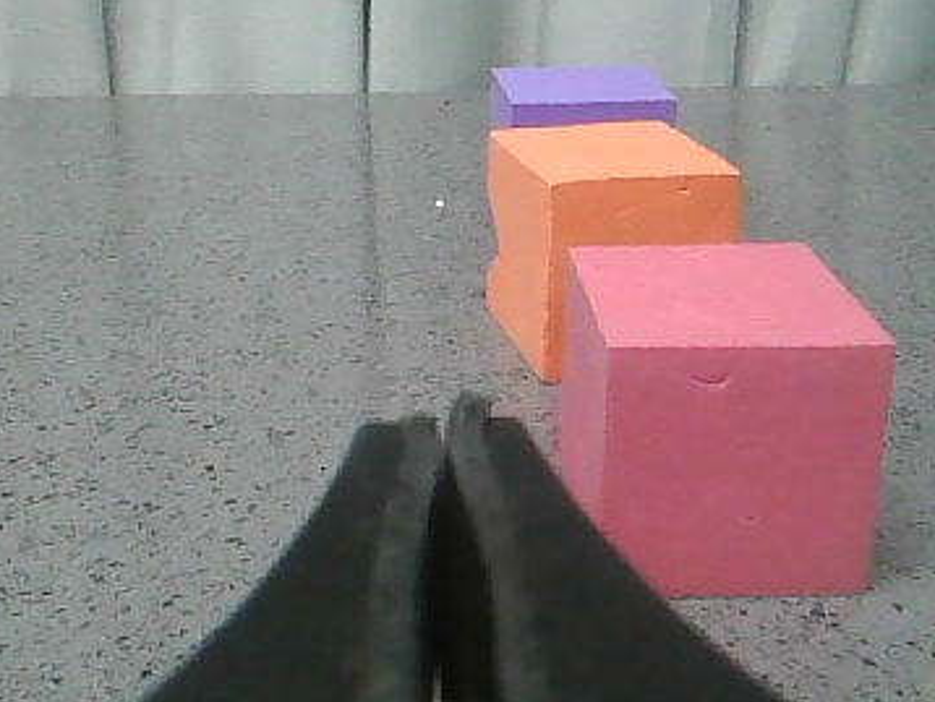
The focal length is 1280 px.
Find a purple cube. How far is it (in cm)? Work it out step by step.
Location: (531, 95)
Edge pixels: (494, 97), (672, 94)
Size in the image = sqrt((672 - 494)^2 + (97 - 94)^2) = 178 px
Actual size ≈ 6.5 cm
Depth = focal length * actual size / size in the image = 1280 * 6.5 / 178 = 46.7 cm
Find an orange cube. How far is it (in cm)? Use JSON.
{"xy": [596, 181], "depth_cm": 36.0}
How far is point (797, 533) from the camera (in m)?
0.27
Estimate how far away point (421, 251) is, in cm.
48.4
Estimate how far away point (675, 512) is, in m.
0.27
